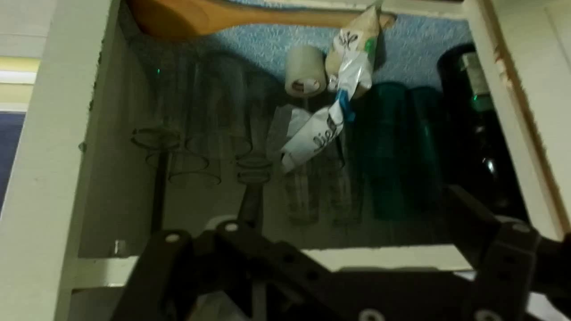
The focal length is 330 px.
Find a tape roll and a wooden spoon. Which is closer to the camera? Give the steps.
Tape roll: pixel (305, 71), depth ~ 43.7 cm
Wooden spoon: pixel (258, 18), depth ~ 38.7 cm
Depths: 38.7 < 43.7
Closer to the camera: wooden spoon
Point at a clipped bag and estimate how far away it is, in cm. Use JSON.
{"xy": [349, 54], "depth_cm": 39.9}
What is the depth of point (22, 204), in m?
0.237
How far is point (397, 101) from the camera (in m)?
0.526
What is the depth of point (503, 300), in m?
0.074
